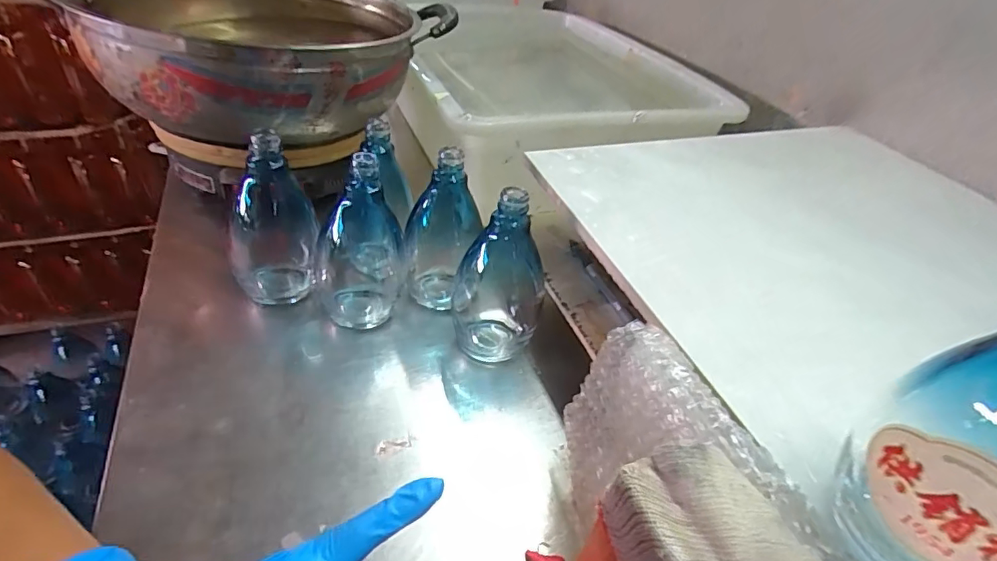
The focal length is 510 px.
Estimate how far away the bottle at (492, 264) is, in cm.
42.6
